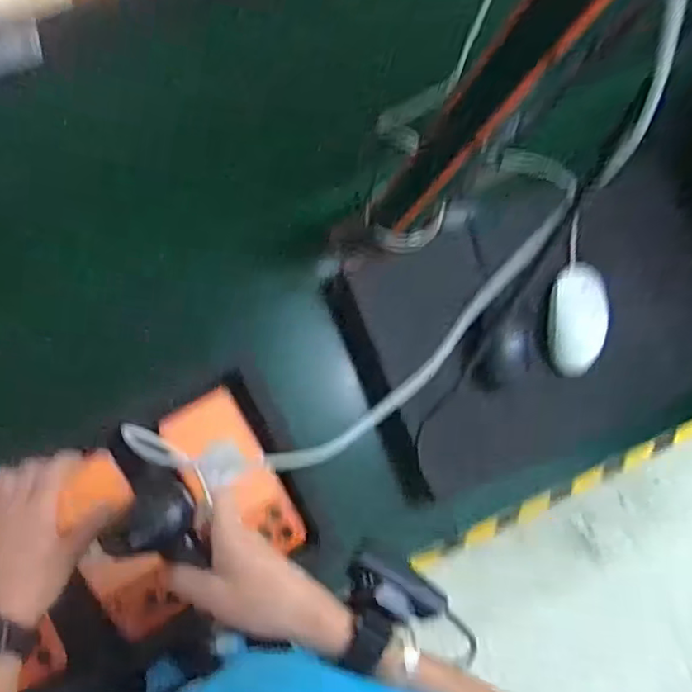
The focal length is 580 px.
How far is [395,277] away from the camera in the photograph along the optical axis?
2.330ft

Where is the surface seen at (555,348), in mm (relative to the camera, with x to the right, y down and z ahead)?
(231, 14, 740)

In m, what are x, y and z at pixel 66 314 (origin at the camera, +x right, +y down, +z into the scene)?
(-0.269, -0.031, 0.536)

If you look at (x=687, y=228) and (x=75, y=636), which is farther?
(x=687, y=228)

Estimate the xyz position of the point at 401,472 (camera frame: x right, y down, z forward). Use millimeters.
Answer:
(64, 154, 697)

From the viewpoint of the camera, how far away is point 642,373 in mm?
888

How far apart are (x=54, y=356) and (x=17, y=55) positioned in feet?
1.191

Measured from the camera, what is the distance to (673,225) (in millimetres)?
904

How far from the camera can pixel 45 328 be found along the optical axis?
51.6 cm

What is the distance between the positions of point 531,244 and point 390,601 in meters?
0.232

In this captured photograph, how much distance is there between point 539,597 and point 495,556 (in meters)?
0.159

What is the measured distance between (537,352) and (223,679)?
1.727 feet

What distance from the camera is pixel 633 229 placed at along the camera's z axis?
3.129ft

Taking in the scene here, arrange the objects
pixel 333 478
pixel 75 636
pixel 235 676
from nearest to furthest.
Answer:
1. pixel 235 676
2. pixel 75 636
3. pixel 333 478

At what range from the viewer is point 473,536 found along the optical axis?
1.404m

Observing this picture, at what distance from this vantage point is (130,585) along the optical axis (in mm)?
466

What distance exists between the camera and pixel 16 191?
1.582ft

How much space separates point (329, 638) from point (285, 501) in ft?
0.608

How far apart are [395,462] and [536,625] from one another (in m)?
1.262

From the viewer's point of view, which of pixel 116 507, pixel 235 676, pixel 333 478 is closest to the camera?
pixel 235 676

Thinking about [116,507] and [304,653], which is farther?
[116,507]

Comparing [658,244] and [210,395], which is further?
[658,244]

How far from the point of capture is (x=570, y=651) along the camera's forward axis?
159.1cm
